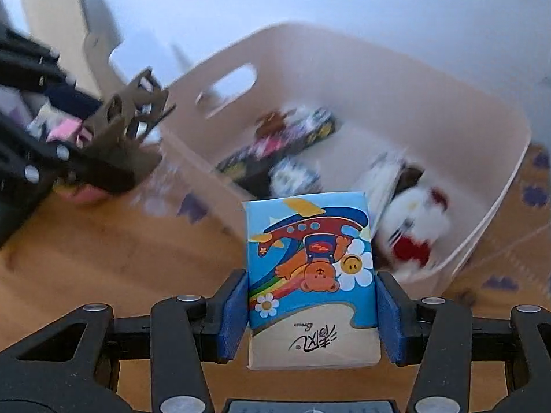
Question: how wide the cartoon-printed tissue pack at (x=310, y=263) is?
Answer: about 4.5 centimeters

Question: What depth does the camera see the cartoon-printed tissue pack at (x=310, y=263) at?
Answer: about 12.5 centimeters

